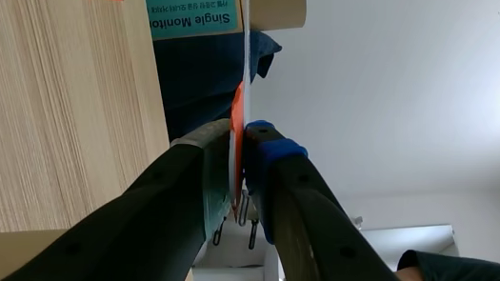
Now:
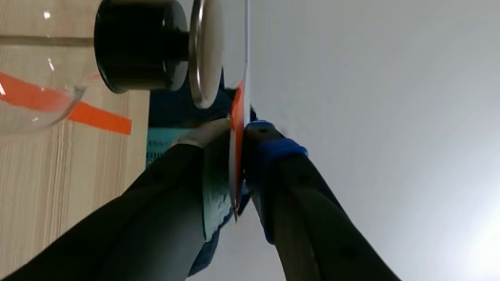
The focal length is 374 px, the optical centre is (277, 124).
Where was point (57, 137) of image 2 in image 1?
[25, 5]
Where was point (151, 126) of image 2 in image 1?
out of view
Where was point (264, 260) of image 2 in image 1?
[297, 121]
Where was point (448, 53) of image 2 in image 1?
out of view
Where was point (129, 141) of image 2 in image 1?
[122, 7]
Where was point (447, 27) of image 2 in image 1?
out of view
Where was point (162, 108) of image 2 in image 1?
out of view
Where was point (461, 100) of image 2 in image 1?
out of view
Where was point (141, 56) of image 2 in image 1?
out of view
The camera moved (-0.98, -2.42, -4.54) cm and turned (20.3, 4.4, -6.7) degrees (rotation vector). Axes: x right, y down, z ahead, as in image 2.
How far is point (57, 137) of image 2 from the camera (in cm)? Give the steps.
Match in image 1: (25, 5)
Lens distortion: small
Corrected for the turn = (25, 5) rotated by (-20.3, -4.4, 6.7) degrees = (6, 109)
Shift in x = 6 - 57 = -51 px
Pixels from centre = 6 - 277 = -271 px
Depth = (focal length * move right - pixels from centre * move ahead) / shift = (374 * (-0.98) - (-271) * (-4.54)) / (-51) = (-366.52 - 1230.34) / (-51) = -1596.86 / (-51) = 31.3 cm
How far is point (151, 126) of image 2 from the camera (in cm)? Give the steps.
Match in image 1: out of view, so can't triangulate
Estimated depth ≈ 59.0 cm
